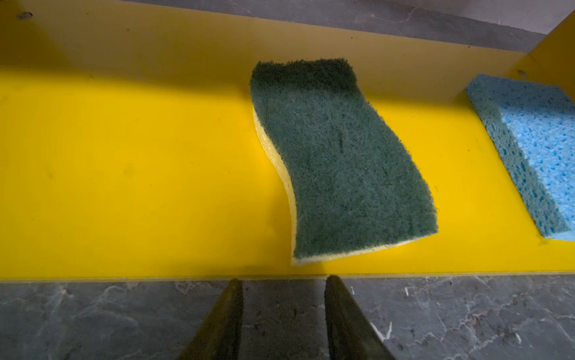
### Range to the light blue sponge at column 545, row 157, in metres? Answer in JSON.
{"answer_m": 0.14}

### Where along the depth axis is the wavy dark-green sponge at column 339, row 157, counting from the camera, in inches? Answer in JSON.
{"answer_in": 4}

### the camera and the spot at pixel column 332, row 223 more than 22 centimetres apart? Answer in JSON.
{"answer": false}

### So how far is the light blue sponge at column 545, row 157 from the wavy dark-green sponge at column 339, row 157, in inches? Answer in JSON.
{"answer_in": 6}

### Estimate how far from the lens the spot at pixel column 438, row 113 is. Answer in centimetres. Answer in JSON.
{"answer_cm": 17}

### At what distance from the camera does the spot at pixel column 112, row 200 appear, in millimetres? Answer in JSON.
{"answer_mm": 106}

